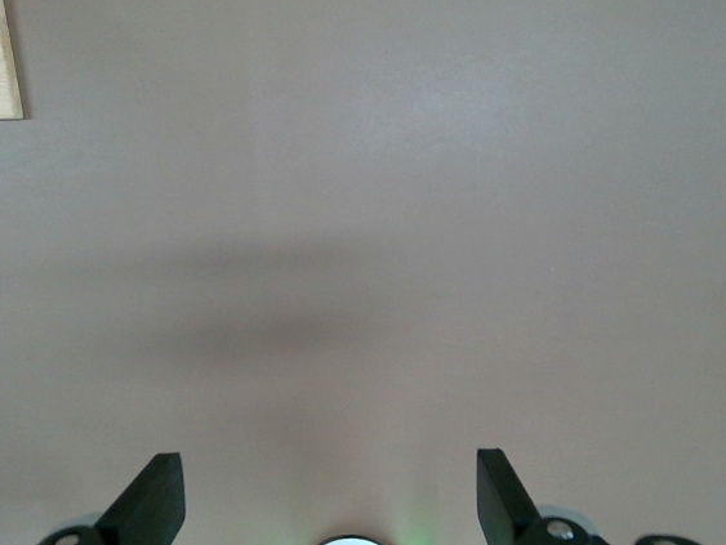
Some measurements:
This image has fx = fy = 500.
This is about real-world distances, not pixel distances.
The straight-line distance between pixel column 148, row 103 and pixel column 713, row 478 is 90.0 cm.
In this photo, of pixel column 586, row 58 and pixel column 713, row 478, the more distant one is pixel column 713, row 478.
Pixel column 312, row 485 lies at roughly 70.1 cm from the camera.
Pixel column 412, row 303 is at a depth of 64.2 cm.
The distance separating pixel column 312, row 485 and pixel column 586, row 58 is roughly 65.3 cm.
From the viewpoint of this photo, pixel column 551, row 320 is 64.4 cm away.
